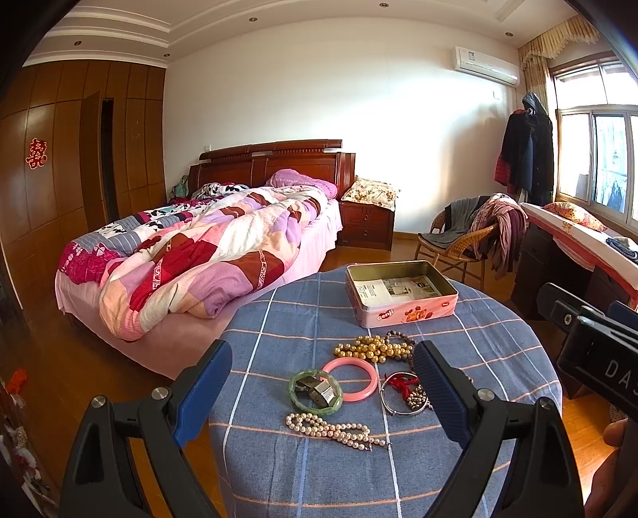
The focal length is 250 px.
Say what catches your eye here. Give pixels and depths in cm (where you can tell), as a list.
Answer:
- white pearl strand [335, 430]
- open pink tin [403, 295]
- pink bangle [351, 379]
- green bracelet [315, 393]
- patchwork quilt [199, 255]: 88.0 cm
- gold bead necklace [373, 348]

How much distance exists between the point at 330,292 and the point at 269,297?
128 mm

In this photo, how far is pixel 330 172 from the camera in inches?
90.14

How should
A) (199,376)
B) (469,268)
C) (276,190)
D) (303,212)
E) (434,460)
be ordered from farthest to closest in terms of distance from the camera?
(276,190)
(469,268)
(303,212)
(434,460)
(199,376)

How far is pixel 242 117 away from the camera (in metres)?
2.381

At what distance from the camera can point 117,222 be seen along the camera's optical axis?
1.369m

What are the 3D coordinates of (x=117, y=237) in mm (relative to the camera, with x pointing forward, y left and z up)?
(958, 1085, 199)

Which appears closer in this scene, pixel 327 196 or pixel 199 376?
pixel 199 376

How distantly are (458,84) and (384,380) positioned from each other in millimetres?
2967

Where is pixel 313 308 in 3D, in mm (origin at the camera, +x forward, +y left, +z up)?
(463, 16, -64)

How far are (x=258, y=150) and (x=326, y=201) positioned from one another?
117.5cm

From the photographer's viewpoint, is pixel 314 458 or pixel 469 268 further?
pixel 469 268

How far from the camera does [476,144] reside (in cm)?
199.1

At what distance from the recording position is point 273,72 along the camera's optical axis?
2075 millimetres

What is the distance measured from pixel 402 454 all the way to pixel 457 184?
107.88 inches

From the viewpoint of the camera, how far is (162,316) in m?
0.657

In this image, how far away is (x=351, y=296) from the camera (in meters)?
0.478

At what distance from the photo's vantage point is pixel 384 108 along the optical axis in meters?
2.071
